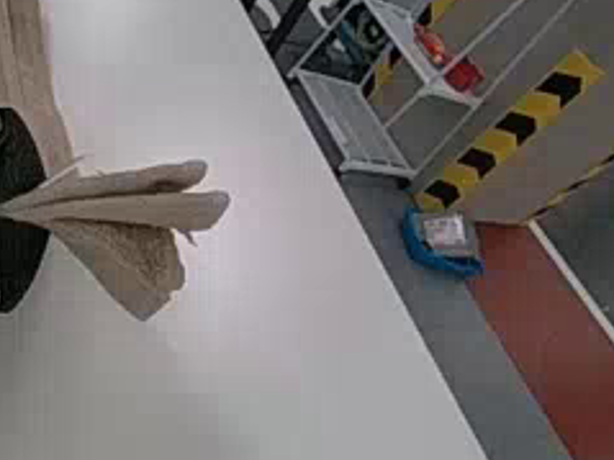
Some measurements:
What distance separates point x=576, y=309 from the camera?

269.2 cm

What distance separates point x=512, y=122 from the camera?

209.6 cm

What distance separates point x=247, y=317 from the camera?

36.0 cm

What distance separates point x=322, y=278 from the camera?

42.7 cm

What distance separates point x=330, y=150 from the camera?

225.1 cm

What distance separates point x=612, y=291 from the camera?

308.8 cm

